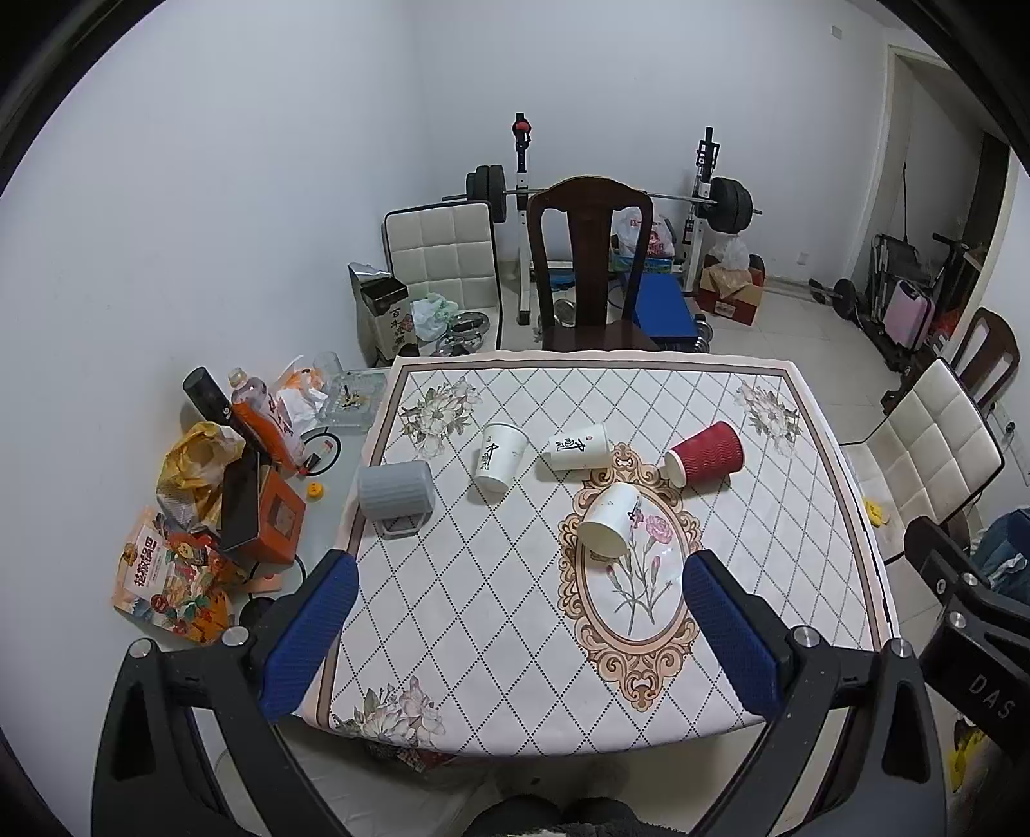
Prompt: If the grey mug were nudged slightly to the left from the camera's view, would the grey mug and the red cup @ (705, 452) end up closer together or further apart?
A. closer together
B. further apart
Response: B

Prompt: Cropping steadily from the left border, which object starts losing pixels first: the red cup @ (705, 452) or the grey mug?
A. the red cup
B. the grey mug
Response: B

